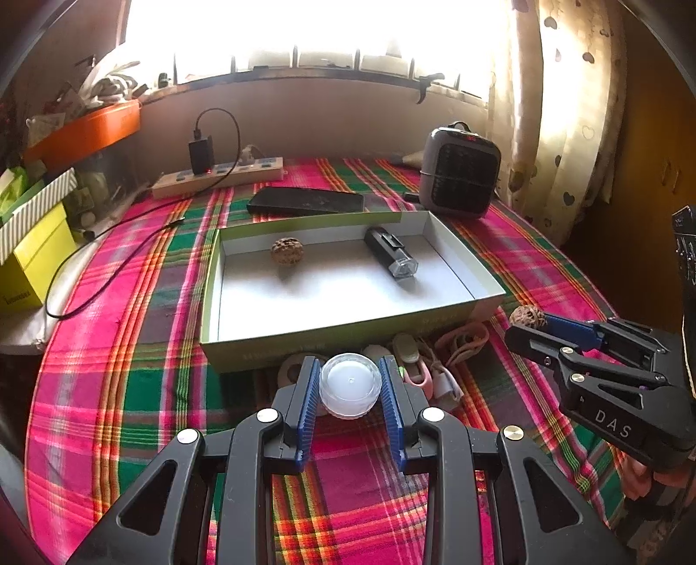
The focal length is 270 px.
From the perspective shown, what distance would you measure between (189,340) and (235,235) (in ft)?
0.382

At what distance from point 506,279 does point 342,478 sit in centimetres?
27.4

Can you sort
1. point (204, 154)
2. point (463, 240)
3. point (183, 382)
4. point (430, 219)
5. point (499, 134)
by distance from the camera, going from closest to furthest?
1. point (183, 382)
2. point (430, 219)
3. point (463, 240)
4. point (204, 154)
5. point (499, 134)

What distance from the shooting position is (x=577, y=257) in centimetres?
75.8

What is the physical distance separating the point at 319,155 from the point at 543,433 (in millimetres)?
635

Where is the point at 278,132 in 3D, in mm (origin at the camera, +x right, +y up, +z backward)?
(-154, 362, -502)

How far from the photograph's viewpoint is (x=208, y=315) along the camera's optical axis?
0.571ft

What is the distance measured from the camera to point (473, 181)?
33.0 cm

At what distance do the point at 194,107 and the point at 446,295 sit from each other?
2.014 feet

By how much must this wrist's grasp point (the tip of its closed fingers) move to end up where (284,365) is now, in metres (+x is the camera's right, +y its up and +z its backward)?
(-0.040, -0.010, -0.033)

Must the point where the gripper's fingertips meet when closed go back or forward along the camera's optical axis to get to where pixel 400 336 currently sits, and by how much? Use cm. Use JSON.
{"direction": "forward", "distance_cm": 5.5}

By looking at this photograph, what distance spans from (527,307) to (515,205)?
467mm

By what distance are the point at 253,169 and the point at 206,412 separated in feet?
1.312

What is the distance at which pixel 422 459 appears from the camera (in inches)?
2.47

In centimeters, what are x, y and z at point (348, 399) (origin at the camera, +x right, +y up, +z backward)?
(0.0, -4.2, -10.3)

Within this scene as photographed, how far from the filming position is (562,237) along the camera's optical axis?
2.447 feet

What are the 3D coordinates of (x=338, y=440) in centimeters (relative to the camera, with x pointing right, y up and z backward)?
(-0.6, -8.9, -14.9)

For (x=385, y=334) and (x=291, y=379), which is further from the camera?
(x=385, y=334)

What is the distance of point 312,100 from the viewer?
471mm

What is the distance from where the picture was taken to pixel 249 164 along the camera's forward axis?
428 mm

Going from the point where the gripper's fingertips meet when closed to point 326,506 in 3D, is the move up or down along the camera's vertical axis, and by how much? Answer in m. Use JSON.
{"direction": "down", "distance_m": 0.085}

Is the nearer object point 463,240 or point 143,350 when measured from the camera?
point 143,350

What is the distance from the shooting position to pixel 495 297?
204 mm

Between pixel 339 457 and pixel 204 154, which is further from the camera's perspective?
pixel 204 154

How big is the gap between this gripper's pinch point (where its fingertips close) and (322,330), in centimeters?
4.0

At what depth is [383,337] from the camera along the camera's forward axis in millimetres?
189

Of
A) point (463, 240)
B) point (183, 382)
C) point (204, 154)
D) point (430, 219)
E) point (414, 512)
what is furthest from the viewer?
point (204, 154)
